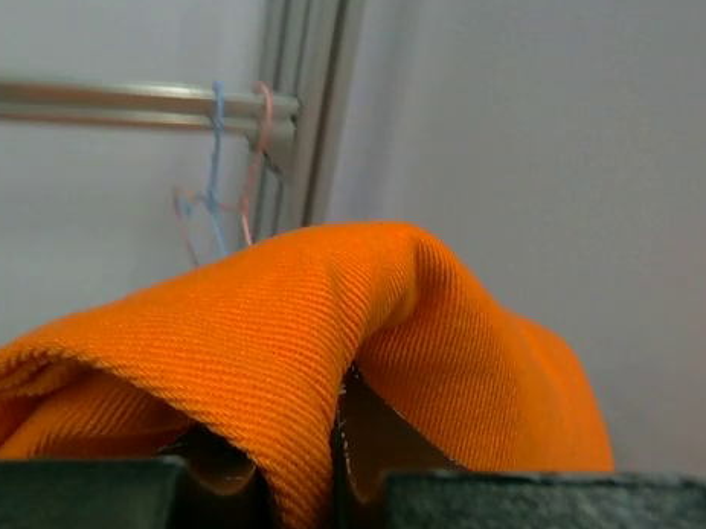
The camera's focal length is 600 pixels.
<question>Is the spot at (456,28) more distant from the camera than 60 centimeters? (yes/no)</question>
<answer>No</answer>
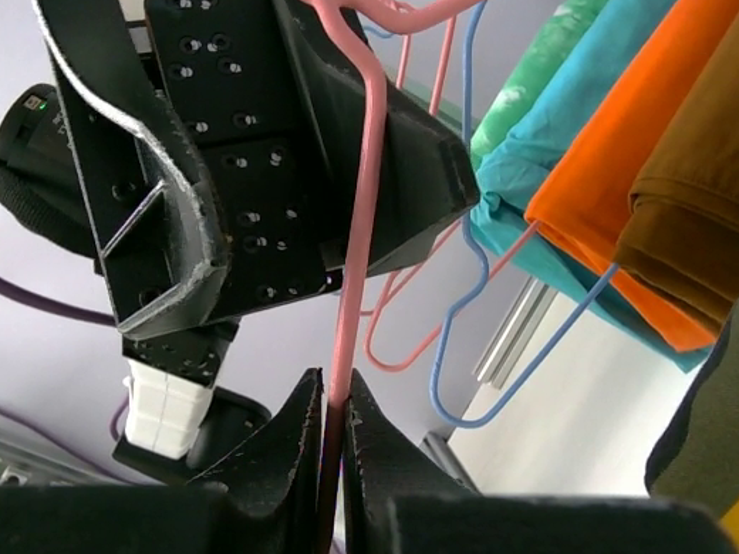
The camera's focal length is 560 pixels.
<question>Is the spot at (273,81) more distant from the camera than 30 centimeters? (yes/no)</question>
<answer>No</answer>
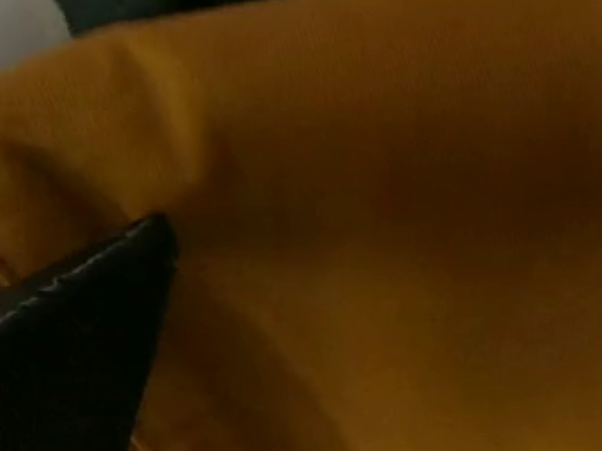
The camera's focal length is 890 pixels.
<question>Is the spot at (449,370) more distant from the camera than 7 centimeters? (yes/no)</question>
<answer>Yes</answer>
